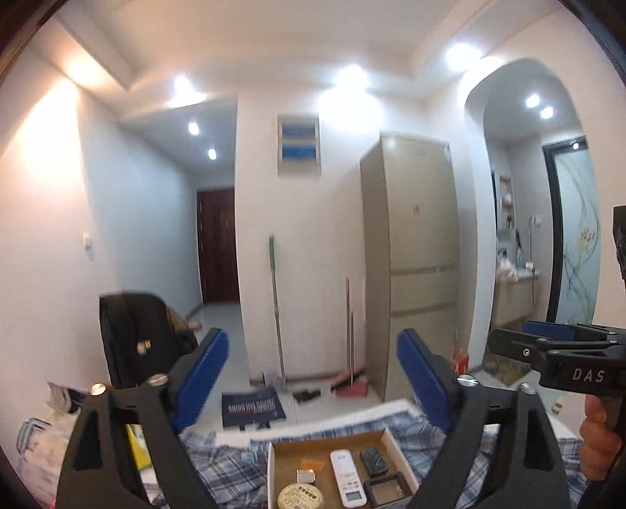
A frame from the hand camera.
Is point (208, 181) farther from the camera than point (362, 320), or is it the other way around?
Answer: Point (208, 181).
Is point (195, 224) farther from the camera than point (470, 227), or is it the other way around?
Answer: Point (195, 224).
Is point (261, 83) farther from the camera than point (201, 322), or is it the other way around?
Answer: Point (201, 322).
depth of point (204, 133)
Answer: 233 cm.
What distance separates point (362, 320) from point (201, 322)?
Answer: 257 cm.
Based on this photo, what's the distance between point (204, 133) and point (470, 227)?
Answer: 289 cm.
